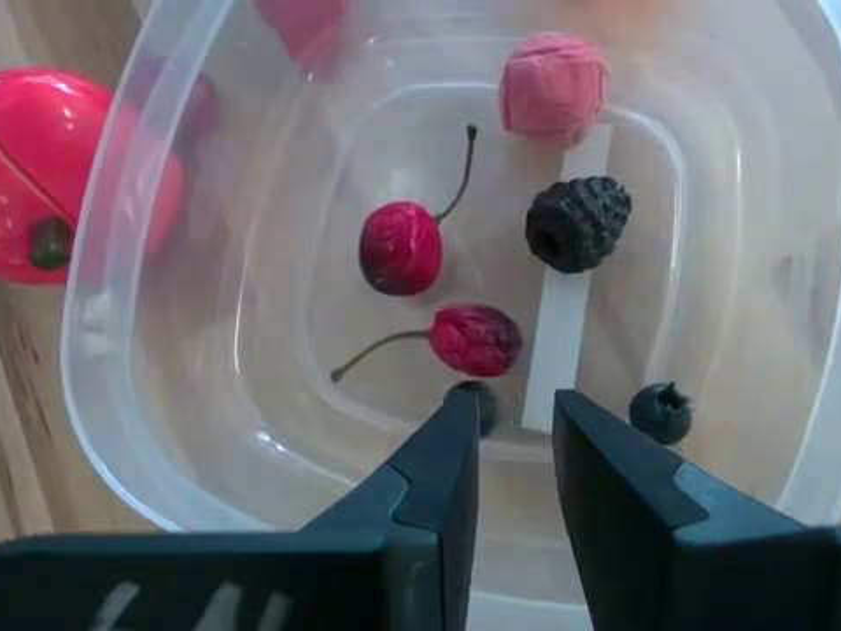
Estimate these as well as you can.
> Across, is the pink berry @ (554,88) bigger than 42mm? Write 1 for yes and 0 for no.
0
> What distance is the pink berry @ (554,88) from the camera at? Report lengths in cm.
14.5cm
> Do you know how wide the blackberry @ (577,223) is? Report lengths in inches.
0.9in
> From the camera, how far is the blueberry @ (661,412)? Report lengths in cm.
14.2cm
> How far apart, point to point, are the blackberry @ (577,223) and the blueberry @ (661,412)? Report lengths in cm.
5.1cm
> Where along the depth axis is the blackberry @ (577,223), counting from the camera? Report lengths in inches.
5.4in
